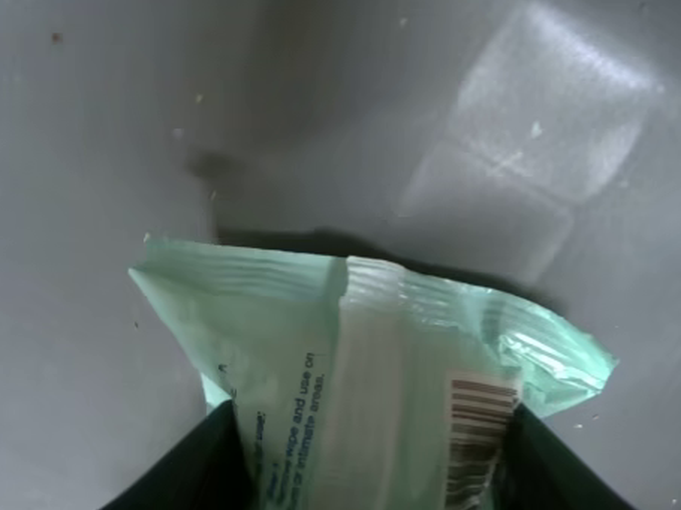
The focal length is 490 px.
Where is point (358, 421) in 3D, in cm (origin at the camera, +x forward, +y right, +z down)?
(7.3, 0.3, 2.5)

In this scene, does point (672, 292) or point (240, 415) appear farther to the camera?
point (672, 292)

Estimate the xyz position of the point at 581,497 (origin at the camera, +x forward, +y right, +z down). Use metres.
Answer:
(0.055, 0.028, 0.028)

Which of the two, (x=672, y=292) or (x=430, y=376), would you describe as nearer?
(x=430, y=376)

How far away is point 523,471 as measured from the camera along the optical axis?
0.213 feet

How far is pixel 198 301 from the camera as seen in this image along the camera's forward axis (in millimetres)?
85

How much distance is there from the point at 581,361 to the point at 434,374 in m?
0.037

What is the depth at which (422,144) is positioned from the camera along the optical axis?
9.2 centimetres

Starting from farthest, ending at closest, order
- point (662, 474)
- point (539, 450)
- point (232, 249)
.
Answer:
point (662, 474), point (232, 249), point (539, 450)

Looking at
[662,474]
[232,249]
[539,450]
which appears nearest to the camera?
[539,450]

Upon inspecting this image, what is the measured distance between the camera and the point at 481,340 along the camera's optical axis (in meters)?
0.086

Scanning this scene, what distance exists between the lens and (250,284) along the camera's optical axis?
8.7 cm

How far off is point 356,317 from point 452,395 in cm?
2.0

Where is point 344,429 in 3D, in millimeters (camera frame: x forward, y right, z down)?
(73, 1, 26)

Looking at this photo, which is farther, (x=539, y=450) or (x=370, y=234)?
(x=370, y=234)

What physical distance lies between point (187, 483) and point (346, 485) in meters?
0.023

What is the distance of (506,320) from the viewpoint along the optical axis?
3.56 inches

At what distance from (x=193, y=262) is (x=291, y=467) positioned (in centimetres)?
3.9

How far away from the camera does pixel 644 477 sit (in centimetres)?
11.3

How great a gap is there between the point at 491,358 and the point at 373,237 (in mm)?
34

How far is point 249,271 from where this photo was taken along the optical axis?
8.7 centimetres

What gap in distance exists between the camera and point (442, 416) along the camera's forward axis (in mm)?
73

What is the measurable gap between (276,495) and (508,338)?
0.049 m
